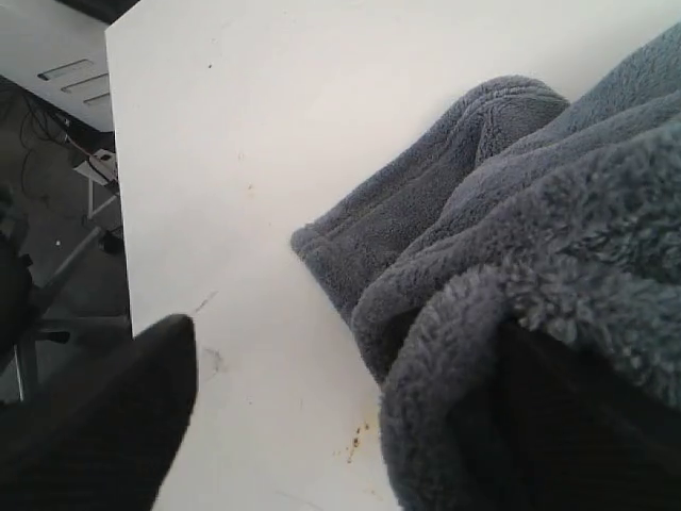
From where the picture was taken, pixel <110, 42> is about 59 centimeters away.
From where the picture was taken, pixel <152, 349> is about 11 centimeters away.
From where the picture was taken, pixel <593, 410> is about 9 centimeters away.
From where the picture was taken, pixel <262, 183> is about 37 centimeters away.
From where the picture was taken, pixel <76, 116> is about 153 centimeters away.
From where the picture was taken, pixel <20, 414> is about 8 centimeters away.
